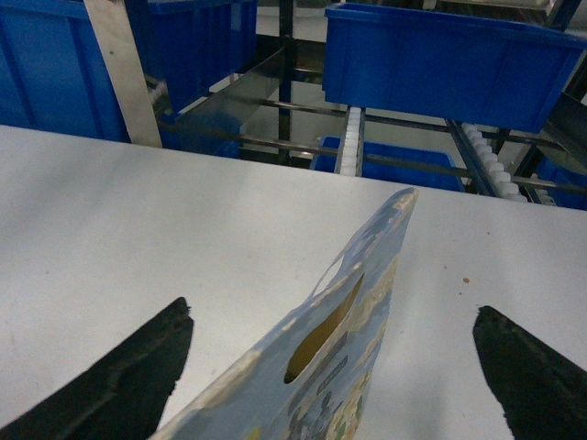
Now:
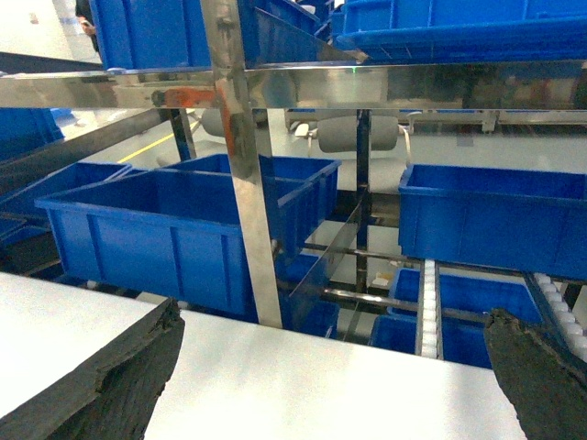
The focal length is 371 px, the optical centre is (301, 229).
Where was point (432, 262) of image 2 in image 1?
[358, 109]
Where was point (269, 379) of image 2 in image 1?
[137, 197]
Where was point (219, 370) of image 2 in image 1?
[69, 189]
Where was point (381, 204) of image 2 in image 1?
[307, 57]
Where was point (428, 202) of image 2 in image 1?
[359, 30]
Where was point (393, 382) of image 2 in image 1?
[296, 197]
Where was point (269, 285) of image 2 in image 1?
[134, 76]
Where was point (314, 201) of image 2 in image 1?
[223, 30]
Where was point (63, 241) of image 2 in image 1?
out of view
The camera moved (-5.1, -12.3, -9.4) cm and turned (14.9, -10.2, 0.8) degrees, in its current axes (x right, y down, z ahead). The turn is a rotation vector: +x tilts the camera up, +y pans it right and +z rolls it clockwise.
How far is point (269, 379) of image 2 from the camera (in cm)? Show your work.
In image 1: (137, 197)
Lens distortion: small
Without the rotation = (137, 197) rotated by (-14.9, 10.2, -0.8) degrees = (210, 295)
Shift in y = 295 − 379 = -84 px
Pixels from centre = 295 − 229 = 66 px
Depth = (focal length × move down − pixels from centre × move ahead) / shift = (371 × (-12.3) − 66 × (-9.4)) / (-84) = (-4563.3 − (-620.4)) / (-84) = -3942.9 / (-84) = 46.9 cm
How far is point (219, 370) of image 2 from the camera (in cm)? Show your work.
In image 1: (69, 189)
Lens distortion: small
Without the rotation = (69, 189) rotated by (-14.9, 10.2, -0.8) degrees = (152, 288)
Shift in y = 288 − 370 = -82 px
Pixels from centre = 288 − 229 = 59 px
Depth = (focal length × move down − pixels from centre × move ahead) / shift = (371 × (-12.3) − 59 × (-9.4)) / (-82) = (-4563.3 − (-554.6)) / (-82) = -4008.7 / (-82) = 48.9 cm
